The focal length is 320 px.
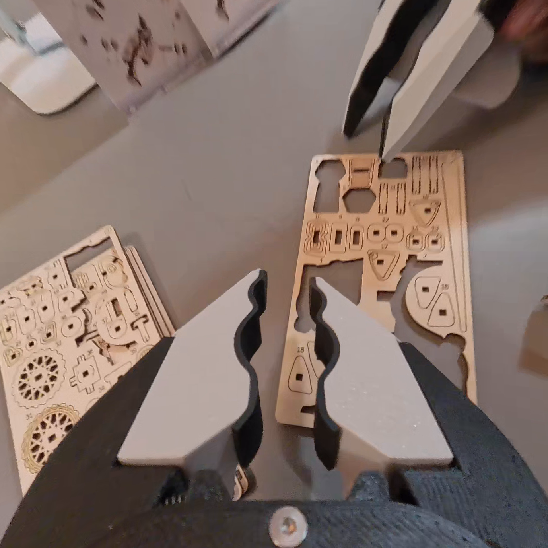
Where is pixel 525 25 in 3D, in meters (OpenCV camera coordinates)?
(0.113, -0.110, 0.150)

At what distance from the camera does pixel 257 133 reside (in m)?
0.245

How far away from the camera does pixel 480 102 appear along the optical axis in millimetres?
172

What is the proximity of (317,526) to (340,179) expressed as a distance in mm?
189

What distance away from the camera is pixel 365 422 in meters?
0.066

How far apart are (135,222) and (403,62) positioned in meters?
0.199

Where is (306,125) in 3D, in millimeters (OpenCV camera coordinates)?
(24, -102, 237)

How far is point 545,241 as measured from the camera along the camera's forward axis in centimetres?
15.9

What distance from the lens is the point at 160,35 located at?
0.273 metres

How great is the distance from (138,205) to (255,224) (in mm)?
90

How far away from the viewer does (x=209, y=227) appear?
215mm

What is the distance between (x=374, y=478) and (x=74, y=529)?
0.171ft

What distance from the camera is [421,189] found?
0.621 feet

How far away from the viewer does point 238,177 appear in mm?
230

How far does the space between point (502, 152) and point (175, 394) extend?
0.716 ft

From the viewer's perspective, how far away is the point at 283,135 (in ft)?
0.781

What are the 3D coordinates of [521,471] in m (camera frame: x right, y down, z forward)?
(0.048, 0.038, 0.055)
